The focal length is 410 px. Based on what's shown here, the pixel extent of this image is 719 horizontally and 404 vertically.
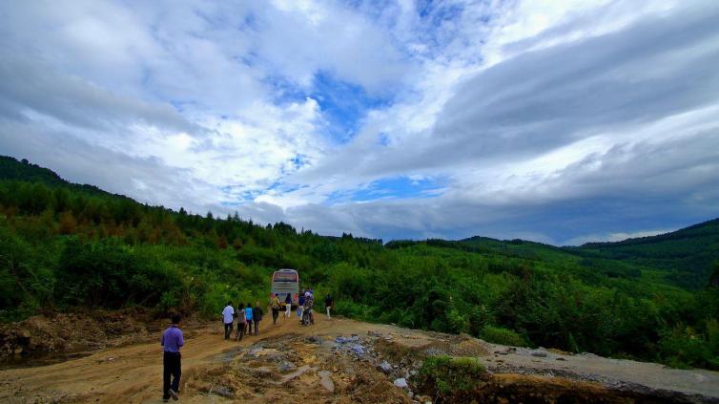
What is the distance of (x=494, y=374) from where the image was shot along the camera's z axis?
34.8ft

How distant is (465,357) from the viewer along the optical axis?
11.4 meters

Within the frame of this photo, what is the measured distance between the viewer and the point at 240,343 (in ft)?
54.1

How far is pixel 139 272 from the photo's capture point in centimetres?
2231

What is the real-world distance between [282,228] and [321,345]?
206 feet

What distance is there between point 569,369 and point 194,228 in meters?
53.2

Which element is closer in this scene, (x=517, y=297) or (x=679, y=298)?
(x=679, y=298)

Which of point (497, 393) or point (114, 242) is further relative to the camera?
point (114, 242)

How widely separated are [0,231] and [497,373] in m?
22.7

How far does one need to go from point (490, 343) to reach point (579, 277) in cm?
3787

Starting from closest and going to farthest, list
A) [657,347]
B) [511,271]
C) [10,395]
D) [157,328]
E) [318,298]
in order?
[10,395] → [657,347] → [157,328] → [318,298] → [511,271]

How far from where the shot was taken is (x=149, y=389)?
9664mm

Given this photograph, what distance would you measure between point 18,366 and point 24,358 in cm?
128

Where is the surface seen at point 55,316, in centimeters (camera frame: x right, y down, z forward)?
(-1302, 490, 1758)

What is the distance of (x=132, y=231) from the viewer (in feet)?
132

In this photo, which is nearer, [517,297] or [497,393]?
[497,393]

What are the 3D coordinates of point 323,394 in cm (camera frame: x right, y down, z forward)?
(-90, 483, 1029)

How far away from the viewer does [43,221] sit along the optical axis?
34.2m

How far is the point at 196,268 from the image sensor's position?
105 ft

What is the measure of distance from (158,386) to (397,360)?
722 cm

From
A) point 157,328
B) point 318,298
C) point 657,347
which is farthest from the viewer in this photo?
point 318,298

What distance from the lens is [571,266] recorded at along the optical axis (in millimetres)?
69062

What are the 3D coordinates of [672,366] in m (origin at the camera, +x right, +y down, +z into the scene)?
(8.79, 4.60, 11.51)
